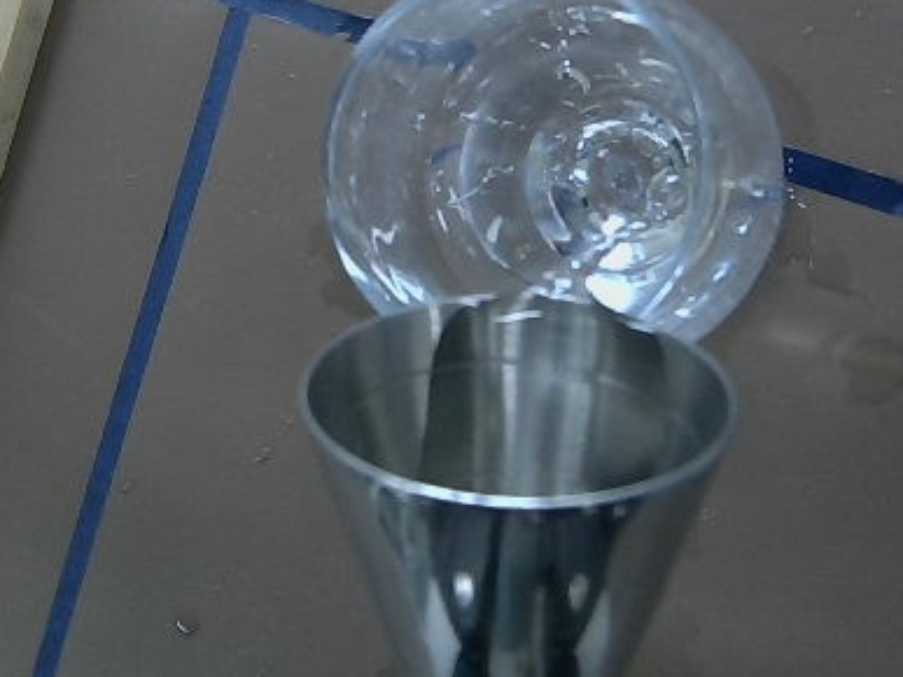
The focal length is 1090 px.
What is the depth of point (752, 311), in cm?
34.3
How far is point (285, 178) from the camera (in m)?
0.402
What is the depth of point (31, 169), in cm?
44.3
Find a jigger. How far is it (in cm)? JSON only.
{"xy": [521, 447], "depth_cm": 20.5}
